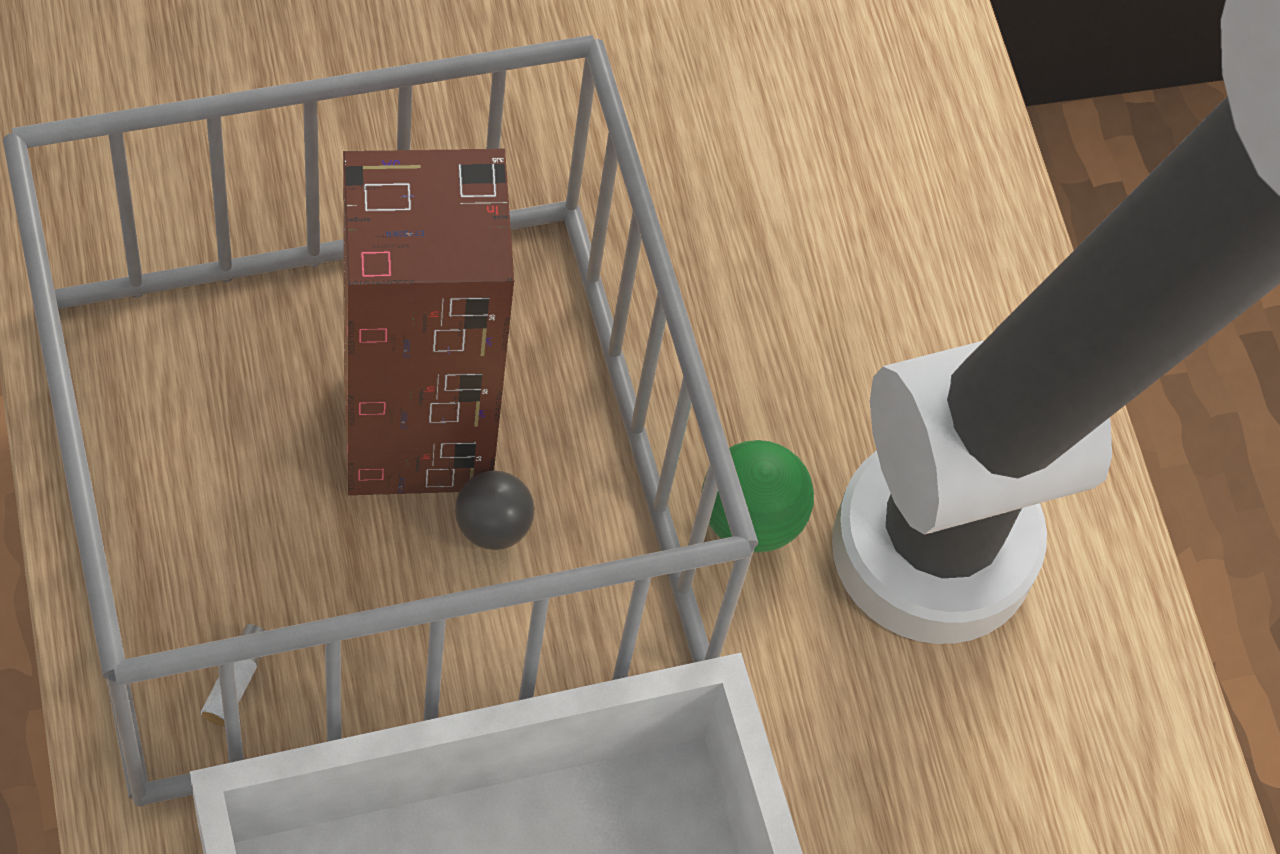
Give me the width of the box, please. Use metres. Leave out the unit.
Answer: 0.07
